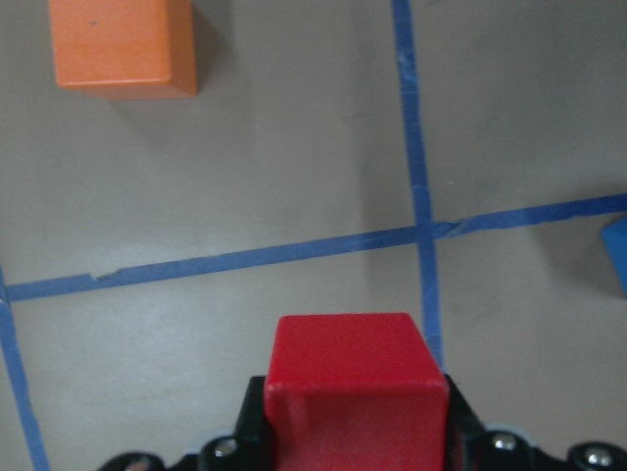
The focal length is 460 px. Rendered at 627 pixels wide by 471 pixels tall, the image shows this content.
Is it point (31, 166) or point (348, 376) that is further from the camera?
point (31, 166)

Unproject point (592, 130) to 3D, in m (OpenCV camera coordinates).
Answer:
(0.153, -0.058, 0.251)

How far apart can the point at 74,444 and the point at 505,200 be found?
11.59 inches

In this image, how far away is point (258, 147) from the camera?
0.25 meters

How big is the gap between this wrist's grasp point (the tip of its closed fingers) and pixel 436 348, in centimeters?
12.6

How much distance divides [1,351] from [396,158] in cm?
25.6

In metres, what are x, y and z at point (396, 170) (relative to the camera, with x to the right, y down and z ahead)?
(0.045, -0.036, 0.253)

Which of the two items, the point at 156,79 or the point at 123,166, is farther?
the point at 123,166

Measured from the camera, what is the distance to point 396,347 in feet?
0.47

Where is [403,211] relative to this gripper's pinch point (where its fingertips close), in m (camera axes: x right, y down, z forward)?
(0.038, -0.071, 0.096)

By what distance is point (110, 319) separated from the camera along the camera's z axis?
26.5cm

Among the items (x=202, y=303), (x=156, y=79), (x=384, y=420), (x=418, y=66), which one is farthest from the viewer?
(x=202, y=303)

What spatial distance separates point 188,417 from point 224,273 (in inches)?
3.66

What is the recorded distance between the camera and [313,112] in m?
0.25

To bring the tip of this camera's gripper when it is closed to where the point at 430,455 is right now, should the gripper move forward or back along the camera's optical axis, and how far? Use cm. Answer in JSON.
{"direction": "back", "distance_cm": 3.1}

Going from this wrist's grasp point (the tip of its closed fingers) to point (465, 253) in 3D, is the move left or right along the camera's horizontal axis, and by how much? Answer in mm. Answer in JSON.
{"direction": "right", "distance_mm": 74}

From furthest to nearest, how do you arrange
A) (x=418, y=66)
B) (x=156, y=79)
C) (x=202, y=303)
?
(x=202, y=303)
(x=418, y=66)
(x=156, y=79)

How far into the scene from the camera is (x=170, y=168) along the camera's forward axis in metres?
0.25

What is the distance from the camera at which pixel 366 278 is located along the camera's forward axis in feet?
0.86

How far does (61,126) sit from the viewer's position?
0.808 feet

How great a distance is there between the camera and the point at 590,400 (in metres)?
0.28

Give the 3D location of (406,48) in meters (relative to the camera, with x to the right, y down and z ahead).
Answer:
(0.048, -0.099, 0.242)

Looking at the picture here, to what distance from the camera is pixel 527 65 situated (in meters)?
0.24

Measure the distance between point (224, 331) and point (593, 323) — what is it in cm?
21.8

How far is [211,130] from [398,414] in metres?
0.18

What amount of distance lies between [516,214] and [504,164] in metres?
0.03

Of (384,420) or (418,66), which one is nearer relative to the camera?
(384,420)
